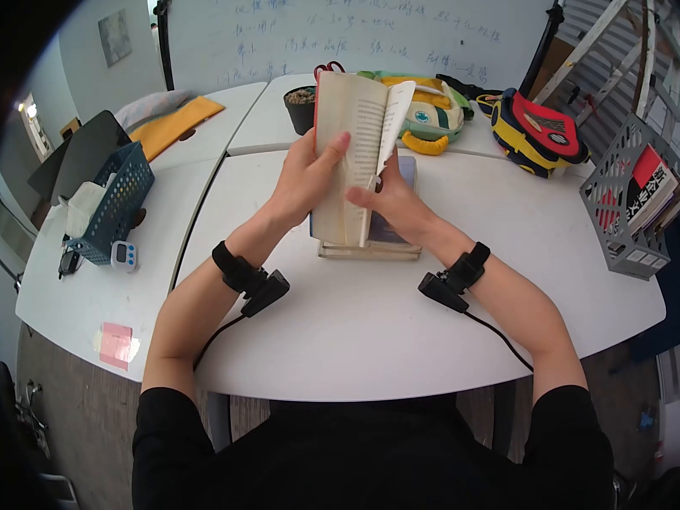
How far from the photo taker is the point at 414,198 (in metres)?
0.29

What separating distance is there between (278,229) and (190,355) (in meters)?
0.20

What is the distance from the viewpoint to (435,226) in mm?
287

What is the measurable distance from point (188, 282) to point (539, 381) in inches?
17.03

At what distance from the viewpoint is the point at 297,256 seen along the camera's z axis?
40.3cm

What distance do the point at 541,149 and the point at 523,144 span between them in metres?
0.04

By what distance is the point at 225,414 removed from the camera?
14.51 inches

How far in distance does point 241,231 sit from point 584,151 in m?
0.74

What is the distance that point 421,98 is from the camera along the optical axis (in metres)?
0.57

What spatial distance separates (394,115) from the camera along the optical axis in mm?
262

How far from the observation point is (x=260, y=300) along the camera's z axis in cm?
32.2

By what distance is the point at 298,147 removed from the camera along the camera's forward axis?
0.27 metres

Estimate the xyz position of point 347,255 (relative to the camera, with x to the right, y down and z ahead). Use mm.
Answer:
(11, 0, 385)

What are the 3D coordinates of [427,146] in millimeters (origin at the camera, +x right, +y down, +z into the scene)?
(184, -240, 512)

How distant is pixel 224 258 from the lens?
27.6cm

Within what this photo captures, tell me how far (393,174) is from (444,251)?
0.11 m

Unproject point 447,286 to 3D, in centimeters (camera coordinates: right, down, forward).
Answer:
(14.0, 4.1, 32.0)

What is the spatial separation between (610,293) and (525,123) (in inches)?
17.16
